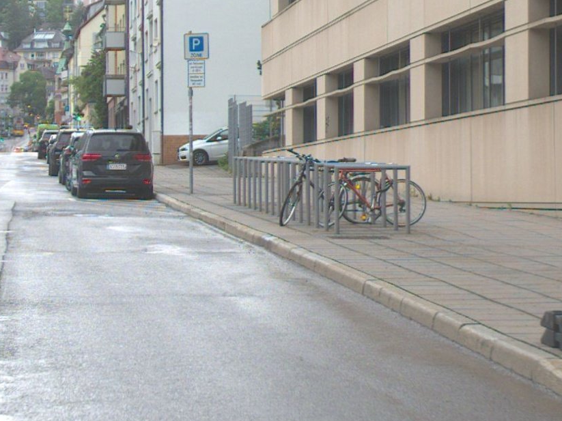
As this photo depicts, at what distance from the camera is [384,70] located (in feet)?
180

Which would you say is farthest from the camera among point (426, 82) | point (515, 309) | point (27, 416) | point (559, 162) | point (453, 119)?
point (426, 82)

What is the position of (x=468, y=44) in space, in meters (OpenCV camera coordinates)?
(3.71, -3.29, 46.47)

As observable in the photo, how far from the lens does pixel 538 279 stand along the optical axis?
20.9m

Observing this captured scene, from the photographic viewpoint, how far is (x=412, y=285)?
20.1 metres

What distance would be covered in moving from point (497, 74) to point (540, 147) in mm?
9149

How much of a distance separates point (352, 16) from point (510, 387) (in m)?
46.8

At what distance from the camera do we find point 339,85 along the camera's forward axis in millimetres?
62945

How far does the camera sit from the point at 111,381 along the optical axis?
13965mm

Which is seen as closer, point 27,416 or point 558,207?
point 27,416

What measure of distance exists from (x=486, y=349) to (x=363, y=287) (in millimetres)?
5555

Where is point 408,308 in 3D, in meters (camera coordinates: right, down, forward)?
(1.05, 0.80, 19.28)

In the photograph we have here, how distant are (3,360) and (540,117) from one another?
911 inches

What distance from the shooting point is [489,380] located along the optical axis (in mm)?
14336

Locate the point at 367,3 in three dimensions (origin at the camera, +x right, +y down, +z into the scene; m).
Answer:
(2.14, -5.08, 57.60)

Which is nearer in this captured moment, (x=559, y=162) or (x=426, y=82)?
(x=559, y=162)

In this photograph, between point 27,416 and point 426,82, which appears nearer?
point 27,416

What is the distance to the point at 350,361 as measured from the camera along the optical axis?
1489 centimetres

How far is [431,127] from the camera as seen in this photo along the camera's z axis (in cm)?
4825

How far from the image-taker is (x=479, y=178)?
43.1 meters

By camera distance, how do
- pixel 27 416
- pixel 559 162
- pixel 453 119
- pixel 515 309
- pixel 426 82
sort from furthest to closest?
pixel 426 82 > pixel 453 119 > pixel 559 162 > pixel 515 309 > pixel 27 416

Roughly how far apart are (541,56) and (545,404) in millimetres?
24446

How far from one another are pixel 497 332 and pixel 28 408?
439cm
